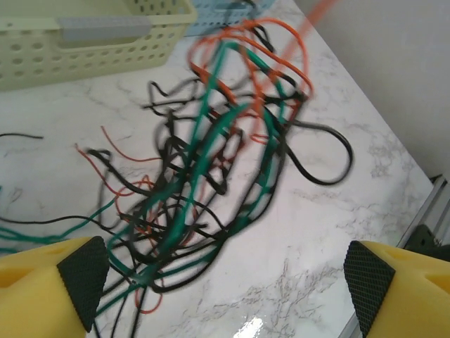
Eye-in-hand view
Q: A vertical line starts at the photo's centre and slides sideways. To reach a side edge without ever crossing the pale green basket at [55, 40], which way should it slide, left or right?
A: Right.
Q: If the camera rolled a full turn around its lens axis, which side of the image would the pale green basket at [55, 40] be on, left or right?
A: Left.
